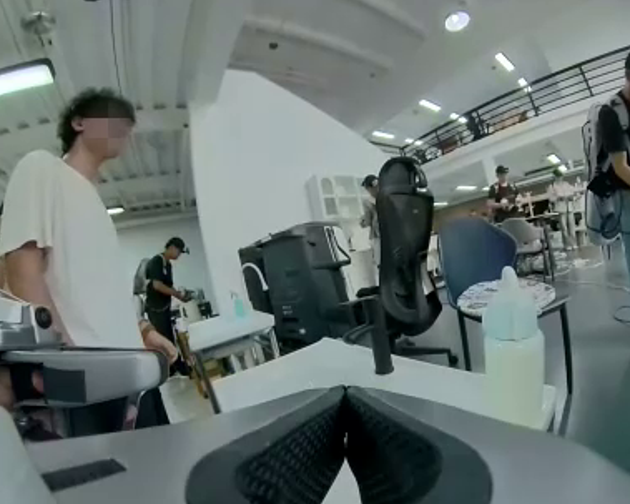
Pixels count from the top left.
Depth to pixel (414,188), please.
1.06 m
Based on this photo, what's the distance between pixel (344,67) and pixel (461,163)?
3.70 m
What is the distance between the camera and pixel (344,67)?
5.48 m
depth from camera for pixel (353,217)
3.49 m
Looking at this photo, is pixel (461,163) or pixel (148,237) farther from where the picture was taken?
pixel (461,163)
